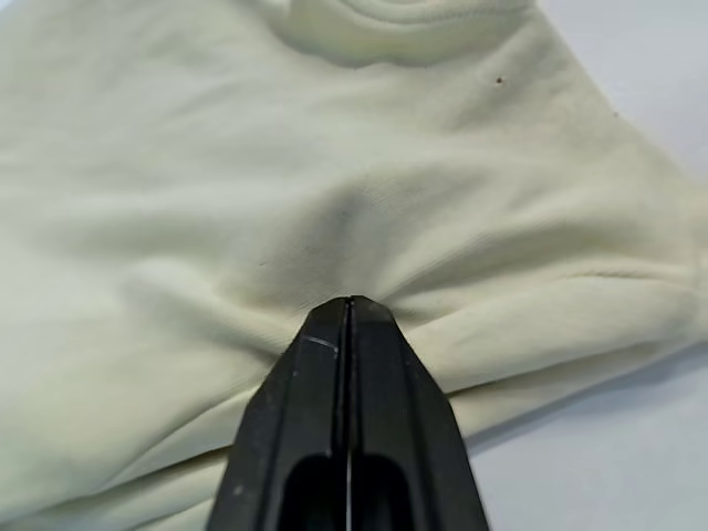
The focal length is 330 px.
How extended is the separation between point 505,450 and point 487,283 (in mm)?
41

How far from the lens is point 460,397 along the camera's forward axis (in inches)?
3.28

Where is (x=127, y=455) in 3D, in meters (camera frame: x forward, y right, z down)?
(0.081, -0.055, 0.042)

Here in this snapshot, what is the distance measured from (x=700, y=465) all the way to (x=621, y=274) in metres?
0.05

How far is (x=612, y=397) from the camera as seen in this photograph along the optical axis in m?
0.08

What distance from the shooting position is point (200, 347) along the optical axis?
0.09m

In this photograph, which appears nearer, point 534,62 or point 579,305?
point 579,305

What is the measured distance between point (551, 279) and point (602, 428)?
0.123 ft

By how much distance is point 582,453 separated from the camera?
8.0cm

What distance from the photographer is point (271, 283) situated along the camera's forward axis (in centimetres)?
9.2

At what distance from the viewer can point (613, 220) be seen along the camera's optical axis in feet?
0.28

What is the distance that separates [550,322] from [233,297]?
3.20 inches

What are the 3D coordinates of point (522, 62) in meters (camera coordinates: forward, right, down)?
(0.108, 0.055, -0.071)

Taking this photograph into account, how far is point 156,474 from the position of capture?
0.278 feet

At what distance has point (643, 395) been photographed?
0.266 ft

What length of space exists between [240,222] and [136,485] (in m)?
0.07

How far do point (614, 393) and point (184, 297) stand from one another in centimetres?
11.3

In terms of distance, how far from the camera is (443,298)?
0.09m

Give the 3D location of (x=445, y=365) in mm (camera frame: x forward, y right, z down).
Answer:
(81, 22, 20)
